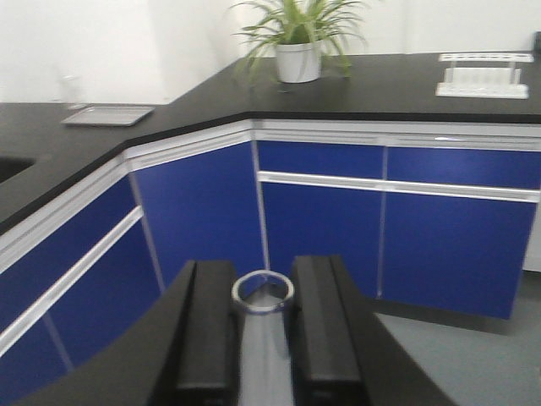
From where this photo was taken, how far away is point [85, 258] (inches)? 40 in.
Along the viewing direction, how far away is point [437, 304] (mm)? 1371 mm.
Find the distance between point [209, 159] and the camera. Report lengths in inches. 49 in.
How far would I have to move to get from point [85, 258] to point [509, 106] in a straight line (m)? 1.10 m.
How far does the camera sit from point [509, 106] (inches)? 41 in.
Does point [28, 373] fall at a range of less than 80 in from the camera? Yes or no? Yes.
